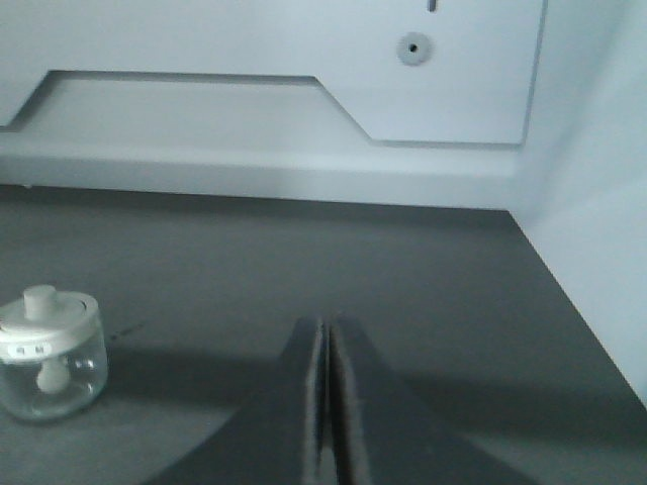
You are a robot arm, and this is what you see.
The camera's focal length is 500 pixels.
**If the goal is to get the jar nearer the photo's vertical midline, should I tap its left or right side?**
left

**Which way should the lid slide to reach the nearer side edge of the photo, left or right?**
left

